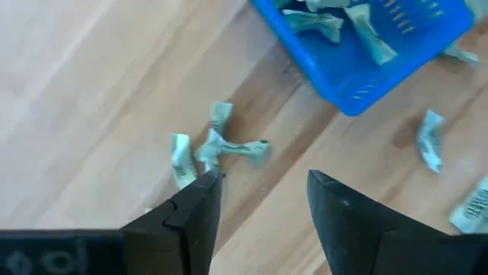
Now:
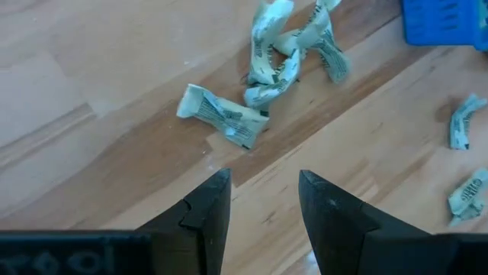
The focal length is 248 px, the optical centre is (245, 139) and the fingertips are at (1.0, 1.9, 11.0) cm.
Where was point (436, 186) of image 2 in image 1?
[427, 210]
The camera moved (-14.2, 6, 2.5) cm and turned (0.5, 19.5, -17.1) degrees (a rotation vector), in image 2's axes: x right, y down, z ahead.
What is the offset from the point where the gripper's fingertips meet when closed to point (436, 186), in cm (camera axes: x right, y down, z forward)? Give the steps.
Match in image 1: (427, 210)
Lens distortion: small
With the camera's turn undone = (427, 210) rotated by (-0.5, -19.5, 17.1) degrees = (298, 234)
Disparity in x = 298 - 436 = -138 px
Pixels from centre = 298 - 245 = 53 px
Depth = (focal length * move right - pixels from centre * move ahead) / disparity = (248 * (-14.2) - 53 * 2.5) / (-138) = (-3521.6 - 132.5) / (-138) = -3654.1 / (-138) = 26.5 cm
Right of the camera ≈ 20.7 cm
Down from the camera ≈ 5.0 cm
From the fingertips = (right, down, depth) - fingertips = (20.7, 5.0, 26.5) - (1.0, 1.9, 11.0) = (19.7, 3.1, 15.5) cm
Is that point where the fingertips would close? no
